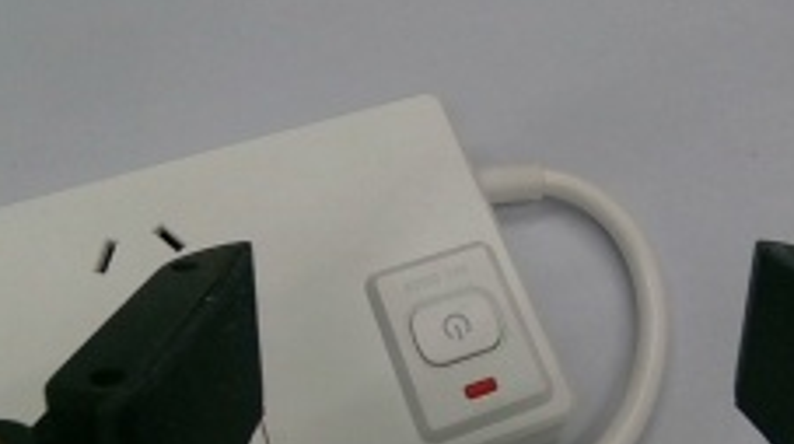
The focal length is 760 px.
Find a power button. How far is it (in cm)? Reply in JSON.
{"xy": [452, 323], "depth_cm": 15.9}
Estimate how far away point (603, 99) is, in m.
0.214
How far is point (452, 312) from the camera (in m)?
0.160
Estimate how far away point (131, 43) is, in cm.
21.4
